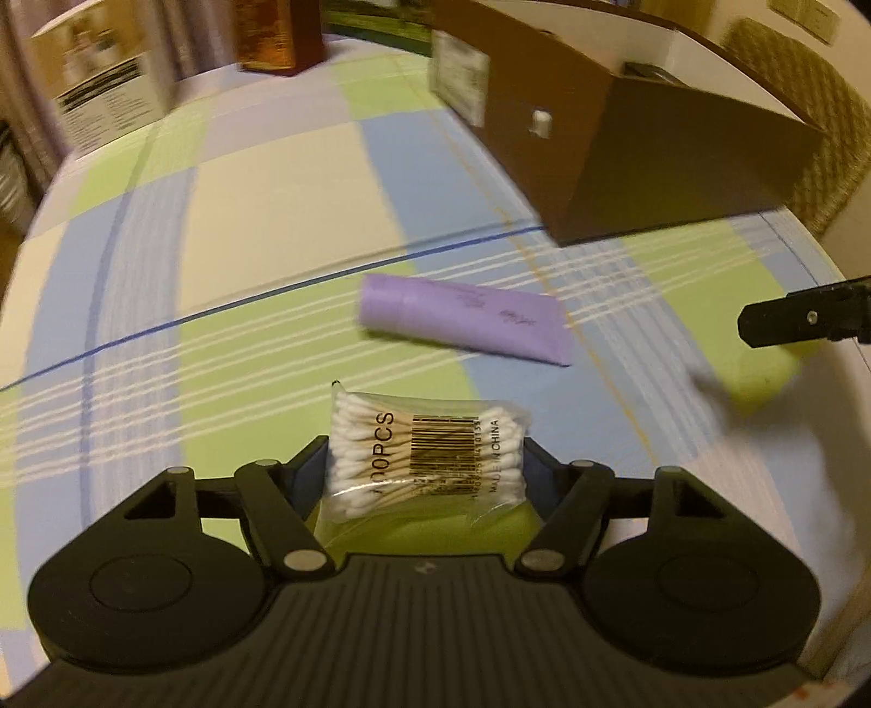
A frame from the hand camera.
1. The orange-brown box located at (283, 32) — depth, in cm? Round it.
~33cm
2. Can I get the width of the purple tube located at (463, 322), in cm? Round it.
~3cm
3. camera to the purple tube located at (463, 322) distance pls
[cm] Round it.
~19cm
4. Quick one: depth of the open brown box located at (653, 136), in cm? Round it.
~18cm
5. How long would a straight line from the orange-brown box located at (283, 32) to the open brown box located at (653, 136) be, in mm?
~397mm
